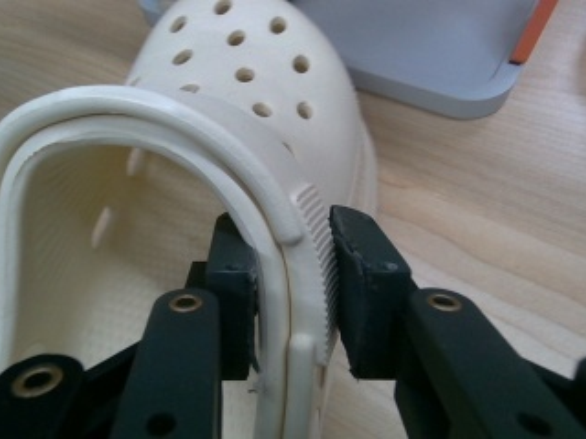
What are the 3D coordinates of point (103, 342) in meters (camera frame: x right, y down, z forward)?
(-0.068, 0.044, 0.136)

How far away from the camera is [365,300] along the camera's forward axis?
7.7 centimetres

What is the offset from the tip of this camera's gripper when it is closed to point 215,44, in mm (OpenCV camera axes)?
(-24, -63, 14)

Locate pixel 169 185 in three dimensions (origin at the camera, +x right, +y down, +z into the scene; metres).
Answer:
(-0.048, -0.013, 0.152)

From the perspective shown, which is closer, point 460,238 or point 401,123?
point 460,238

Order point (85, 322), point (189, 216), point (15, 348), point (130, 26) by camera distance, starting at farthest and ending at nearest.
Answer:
point (130, 26) > point (189, 216) > point (85, 322) > point (15, 348)

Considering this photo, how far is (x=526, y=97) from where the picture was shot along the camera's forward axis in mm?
202

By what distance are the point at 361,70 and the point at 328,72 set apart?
80 millimetres

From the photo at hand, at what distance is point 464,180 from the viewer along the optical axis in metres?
0.18

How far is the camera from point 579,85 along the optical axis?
20.3cm

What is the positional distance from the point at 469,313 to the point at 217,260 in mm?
46

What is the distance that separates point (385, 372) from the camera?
0.08 m

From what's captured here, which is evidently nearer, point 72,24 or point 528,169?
point 528,169

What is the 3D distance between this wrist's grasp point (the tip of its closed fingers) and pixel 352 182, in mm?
34

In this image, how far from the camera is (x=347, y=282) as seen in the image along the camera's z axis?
3.34 inches

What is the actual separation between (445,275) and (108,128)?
13.6 cm

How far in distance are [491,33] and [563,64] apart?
3.8 cm

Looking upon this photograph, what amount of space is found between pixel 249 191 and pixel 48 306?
76mm

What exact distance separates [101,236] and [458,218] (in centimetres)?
14.4

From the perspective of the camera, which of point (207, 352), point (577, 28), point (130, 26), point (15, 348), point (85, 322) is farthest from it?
point (130, 26)

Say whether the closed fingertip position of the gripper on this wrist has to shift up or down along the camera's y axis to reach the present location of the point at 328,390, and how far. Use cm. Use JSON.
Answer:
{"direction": "down", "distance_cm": 5.6}

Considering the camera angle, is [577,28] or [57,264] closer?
[57,264]

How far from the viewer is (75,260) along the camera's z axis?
4.84 inches

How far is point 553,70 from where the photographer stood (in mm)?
209

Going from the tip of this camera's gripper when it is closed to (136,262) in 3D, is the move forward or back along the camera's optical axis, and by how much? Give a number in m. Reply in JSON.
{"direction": "forward", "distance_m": 0.039}

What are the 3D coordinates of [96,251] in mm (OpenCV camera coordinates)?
(-70, 11, 135)

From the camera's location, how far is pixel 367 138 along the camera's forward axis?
18.6 centimetres
